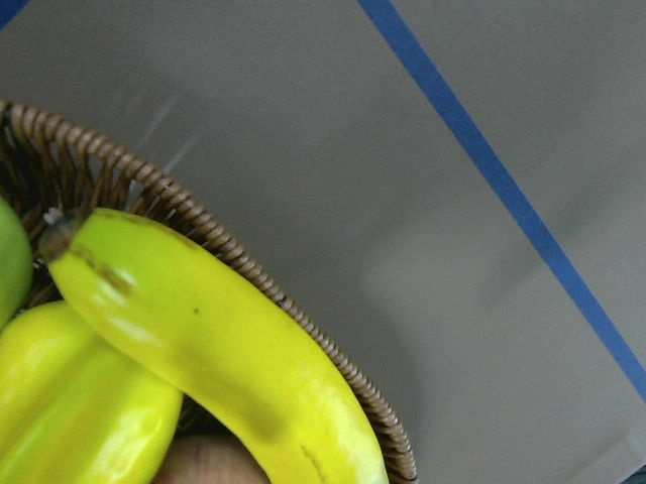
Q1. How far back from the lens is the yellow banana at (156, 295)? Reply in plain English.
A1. Measured from the camera, the yellow banana at (156, 295) is 5 inches away.

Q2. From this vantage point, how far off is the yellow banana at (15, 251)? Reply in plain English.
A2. The range from the camera to the yellow banana at (15, 251) is 6 inches.

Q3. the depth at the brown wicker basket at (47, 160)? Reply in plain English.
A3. The brown wicker basket at (47, 160) is at a depth of 6 inches.

